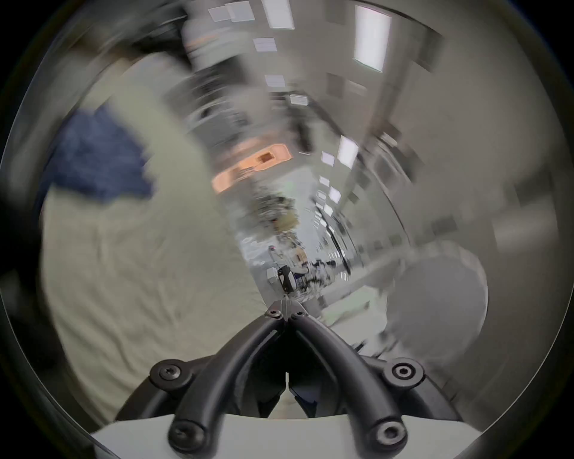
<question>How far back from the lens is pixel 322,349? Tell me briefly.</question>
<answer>The camera is 0.060 m from pixel 322,349.</answer>
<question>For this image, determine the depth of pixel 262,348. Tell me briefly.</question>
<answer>Around 0.066 m.</answer>
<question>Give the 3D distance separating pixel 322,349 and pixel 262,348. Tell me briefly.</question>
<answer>Roughly 0.028 m.</answer>
